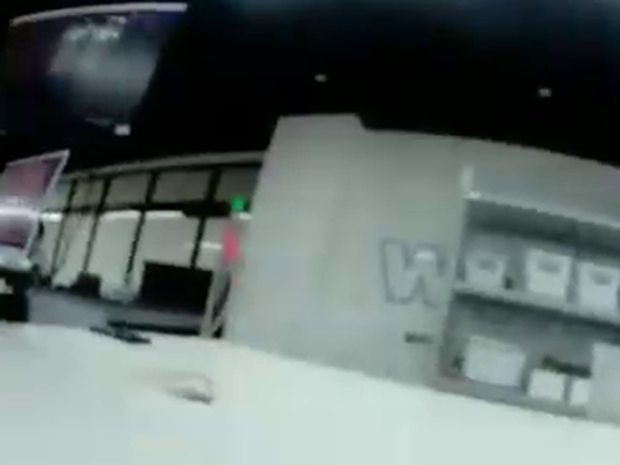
Q1. Figure out whether the surface at <283, 418> or the surface at <285, 12> is nearer the camera.
A1. The surface at <283, 418>, it seems.

Q2. Figure out whether the surface at <564, 409> or the surface at <428, 200> is nearer the camera.
A2. The surface at <564, 409>, it seems.

Q3. Figure out whether the surface at <615, 368> or the surface at <342, 155> is nearer the camera.
A3. The surface at <615, 368>, it seems.

